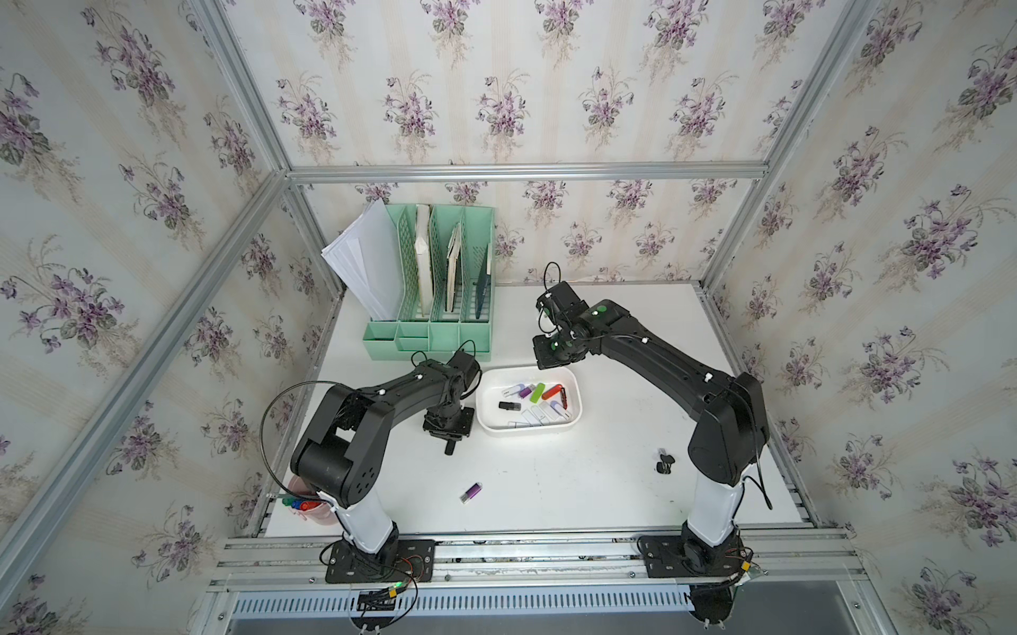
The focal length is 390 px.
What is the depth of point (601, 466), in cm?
87.2
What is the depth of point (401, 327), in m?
1.03
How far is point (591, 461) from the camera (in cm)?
87.6
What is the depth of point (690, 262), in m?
1.24
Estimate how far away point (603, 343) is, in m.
0.61
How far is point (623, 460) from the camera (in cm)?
87.8
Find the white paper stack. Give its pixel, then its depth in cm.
(376, 275), 99.4 cm
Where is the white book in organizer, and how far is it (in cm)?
(425, 275), 101.1 cm
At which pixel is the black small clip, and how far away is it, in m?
(662, 466), 0.861 m
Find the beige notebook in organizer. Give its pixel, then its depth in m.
(452, 274), 1.034 m
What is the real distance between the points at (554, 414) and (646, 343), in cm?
43.5
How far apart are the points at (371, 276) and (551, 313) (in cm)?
52.9
